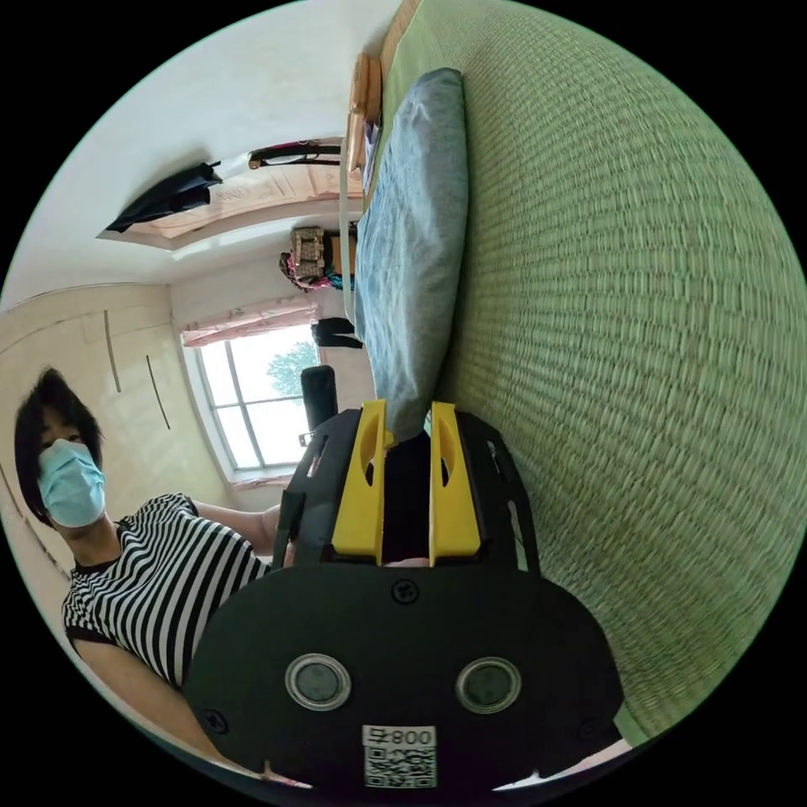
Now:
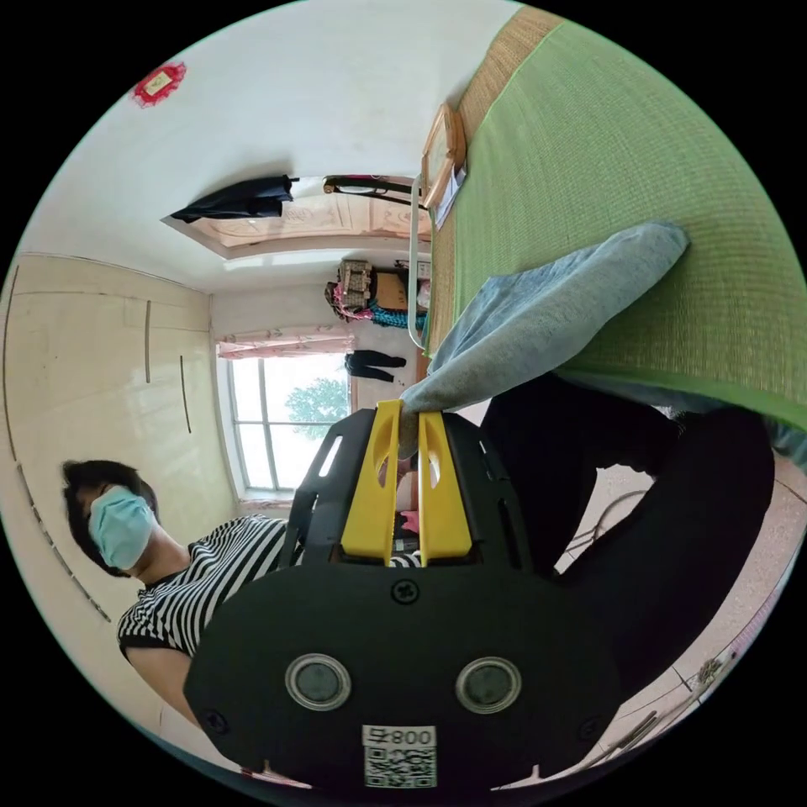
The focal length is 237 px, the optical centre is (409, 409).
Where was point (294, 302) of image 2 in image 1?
[251, 278]
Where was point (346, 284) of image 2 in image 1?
[298, 254]
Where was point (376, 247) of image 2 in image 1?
[324, 211]
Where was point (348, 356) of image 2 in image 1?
[313, 326]
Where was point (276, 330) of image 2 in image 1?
[237, 310]
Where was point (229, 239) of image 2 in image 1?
[170, 231]
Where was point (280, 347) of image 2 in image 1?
[243, 327]
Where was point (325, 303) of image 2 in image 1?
[282, 275]
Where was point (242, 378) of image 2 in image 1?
[212, 363]
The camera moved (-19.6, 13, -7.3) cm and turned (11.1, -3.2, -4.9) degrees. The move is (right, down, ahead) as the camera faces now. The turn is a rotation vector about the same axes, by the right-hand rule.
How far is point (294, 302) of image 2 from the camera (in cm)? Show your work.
In image 1: (251, 278)
Lens distortion: too large to triangulate
Depth ≈ 306.9 cm
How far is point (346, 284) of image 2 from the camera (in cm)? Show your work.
In image 1: (298, 254)
Lens distortion: too large to triangulate
Depth ≈ 237.2 cm
